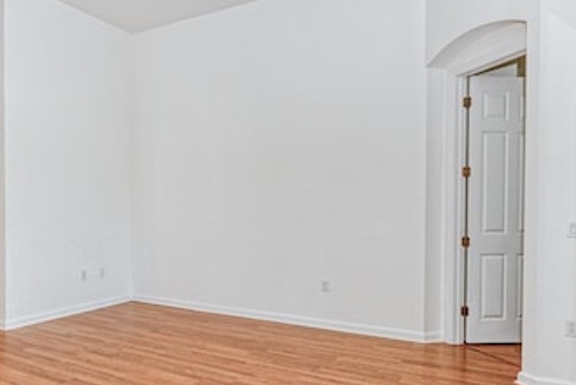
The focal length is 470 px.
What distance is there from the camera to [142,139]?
19.1 ft

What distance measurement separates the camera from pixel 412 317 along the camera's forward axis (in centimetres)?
448

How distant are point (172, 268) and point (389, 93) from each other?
313cm

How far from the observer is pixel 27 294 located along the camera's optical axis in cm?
433

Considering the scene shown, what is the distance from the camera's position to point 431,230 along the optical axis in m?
4.53

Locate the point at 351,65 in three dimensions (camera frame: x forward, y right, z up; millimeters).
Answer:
(4811, 548, 1215)

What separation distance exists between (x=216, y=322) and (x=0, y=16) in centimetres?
380

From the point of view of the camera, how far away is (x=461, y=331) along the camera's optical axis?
448cm

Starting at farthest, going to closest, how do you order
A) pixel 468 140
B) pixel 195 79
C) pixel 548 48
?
pixel 195 79, pixel 468 140, pixel 548 48

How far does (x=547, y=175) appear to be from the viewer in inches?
137

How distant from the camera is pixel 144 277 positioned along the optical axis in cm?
575

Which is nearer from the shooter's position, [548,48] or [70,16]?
[548,48]

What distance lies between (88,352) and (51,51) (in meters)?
3.24

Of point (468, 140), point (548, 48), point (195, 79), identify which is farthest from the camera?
point (195, 79)

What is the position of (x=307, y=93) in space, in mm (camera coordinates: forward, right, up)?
(4967, 140, 998)

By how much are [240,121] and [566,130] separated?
2.97m

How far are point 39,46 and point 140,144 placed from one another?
66.8 inches

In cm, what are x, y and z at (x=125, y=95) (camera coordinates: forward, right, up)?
(586, -215, 126)

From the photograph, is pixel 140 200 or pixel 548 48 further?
pixel 140 200

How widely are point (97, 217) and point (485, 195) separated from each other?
4123 millimetres

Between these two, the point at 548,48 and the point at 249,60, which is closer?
the point at 548,48

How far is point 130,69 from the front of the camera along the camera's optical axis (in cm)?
595

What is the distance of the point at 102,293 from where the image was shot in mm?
5346
